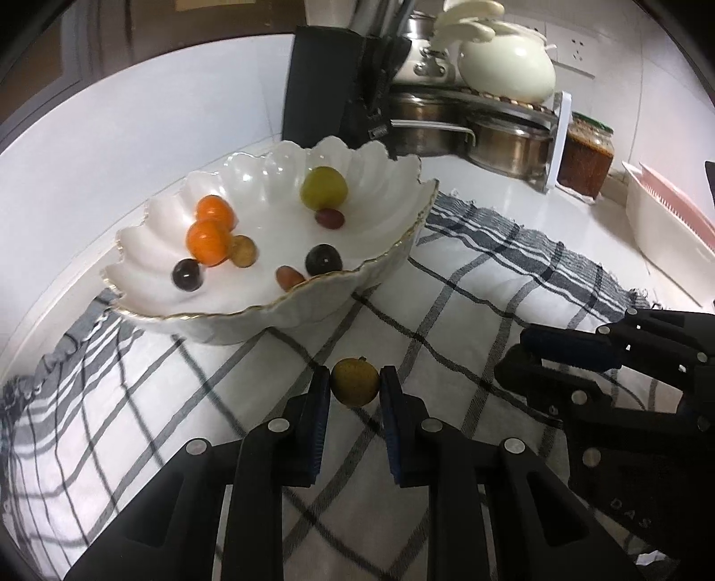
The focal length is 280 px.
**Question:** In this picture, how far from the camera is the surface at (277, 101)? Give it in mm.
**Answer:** Approximately 345mm.

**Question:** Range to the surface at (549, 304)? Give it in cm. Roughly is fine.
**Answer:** Approximately 18cm.

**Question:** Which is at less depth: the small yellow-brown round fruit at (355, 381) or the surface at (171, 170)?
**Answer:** I'd say the small yellow-brown round fruit at (355, 381).

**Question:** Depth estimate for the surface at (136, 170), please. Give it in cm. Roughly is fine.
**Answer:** About 23cm from the camera.

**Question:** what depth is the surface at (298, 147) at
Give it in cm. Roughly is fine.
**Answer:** Looks like 29cm.

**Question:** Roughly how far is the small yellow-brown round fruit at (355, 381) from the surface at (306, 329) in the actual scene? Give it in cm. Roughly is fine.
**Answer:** Estimated: 8cm.

